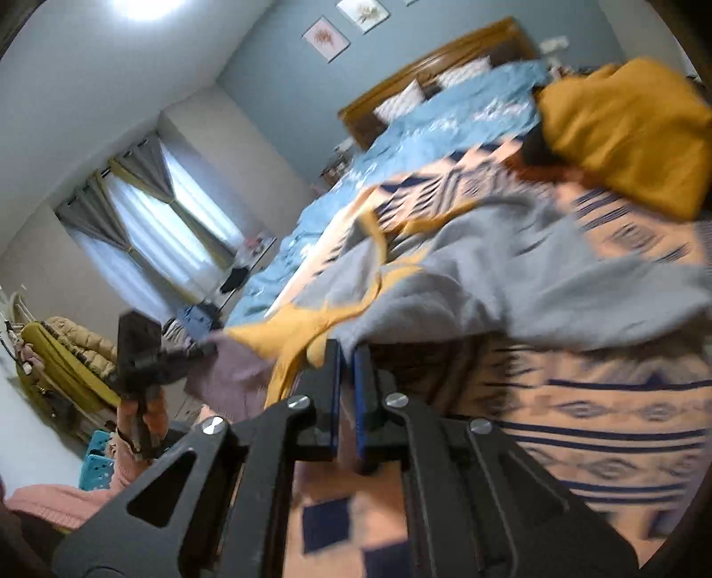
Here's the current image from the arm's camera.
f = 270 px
farther item, the point at (x=295, y=223) vs the point at (x=478, y=101) ... The point at (x=295, y=223)
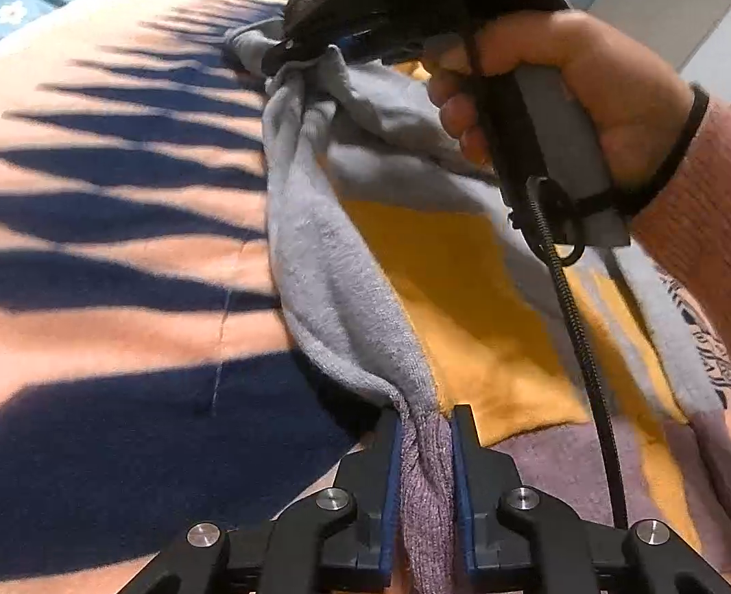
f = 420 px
farther item, the point at (x=411, y=339) vs the point at (x=300, y=70) ... The point at (x=300, y=70)
